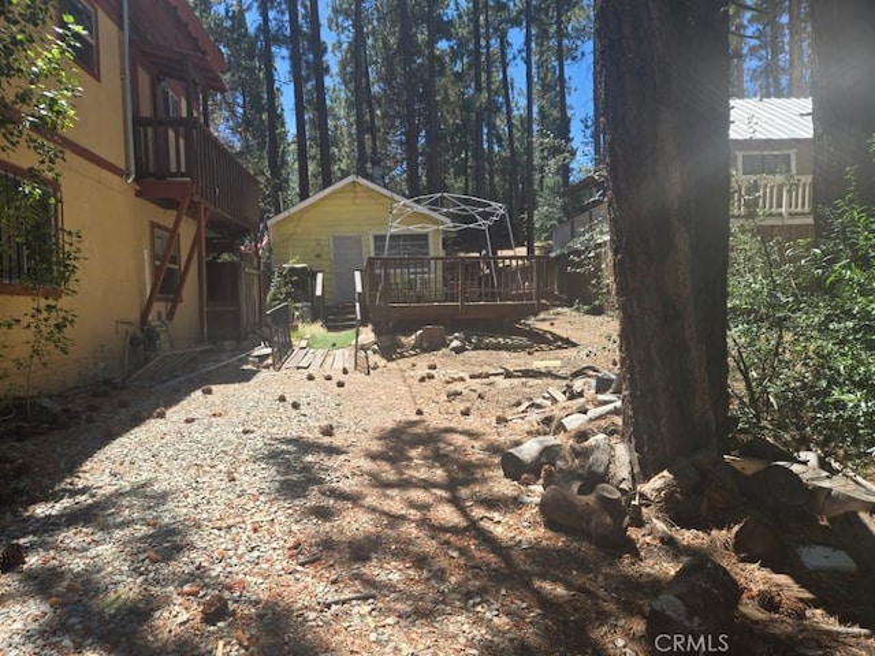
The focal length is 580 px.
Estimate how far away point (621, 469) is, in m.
3.62
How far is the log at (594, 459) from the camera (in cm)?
360.5
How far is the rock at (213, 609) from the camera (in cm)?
232.8
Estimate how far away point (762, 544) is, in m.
2.91
